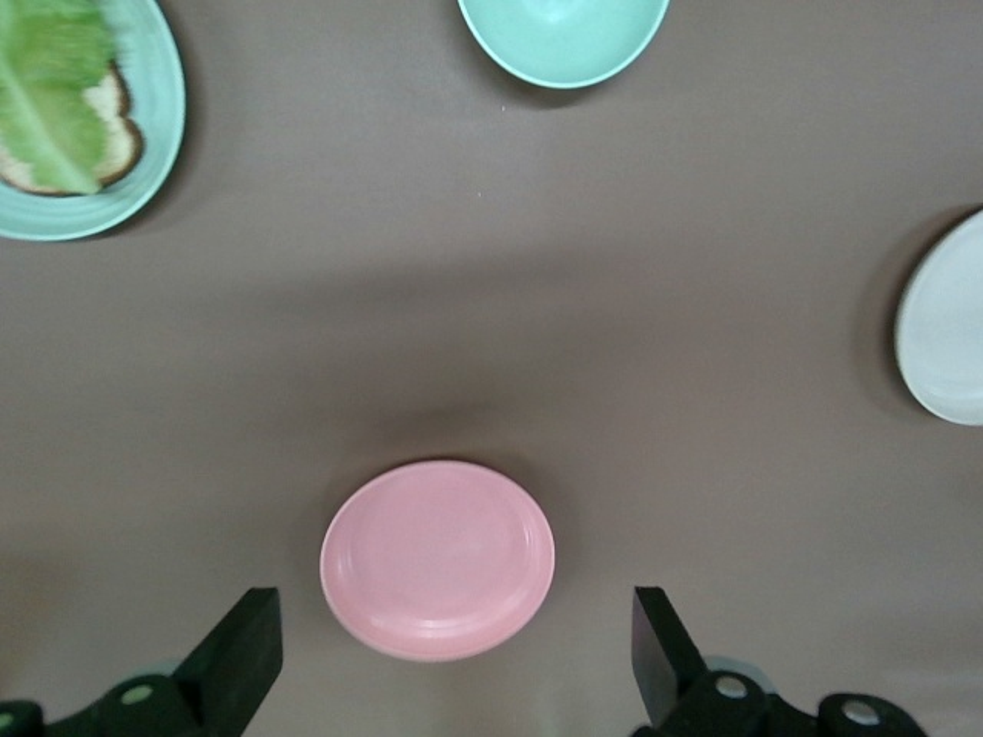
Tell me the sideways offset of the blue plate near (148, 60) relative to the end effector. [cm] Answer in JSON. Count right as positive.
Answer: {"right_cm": -21.3}
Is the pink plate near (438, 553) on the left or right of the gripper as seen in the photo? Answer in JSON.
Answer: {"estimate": "left"}
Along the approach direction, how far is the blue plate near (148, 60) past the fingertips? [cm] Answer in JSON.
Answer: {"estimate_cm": 23.5}
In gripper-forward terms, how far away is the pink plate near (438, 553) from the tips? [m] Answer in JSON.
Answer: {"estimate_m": 0.349}
